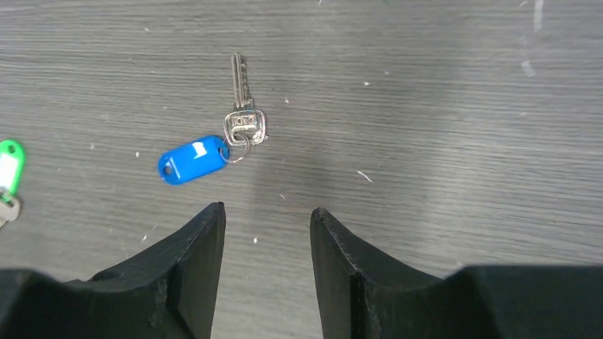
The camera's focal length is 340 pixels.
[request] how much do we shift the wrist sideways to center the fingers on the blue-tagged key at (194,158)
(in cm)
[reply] 4.4 centimeters left
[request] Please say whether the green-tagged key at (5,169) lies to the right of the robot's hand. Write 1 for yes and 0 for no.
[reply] 0
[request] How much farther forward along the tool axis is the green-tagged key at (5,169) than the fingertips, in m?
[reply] 0.077 meters
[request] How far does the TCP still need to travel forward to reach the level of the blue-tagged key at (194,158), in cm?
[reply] 5.7 centimeters
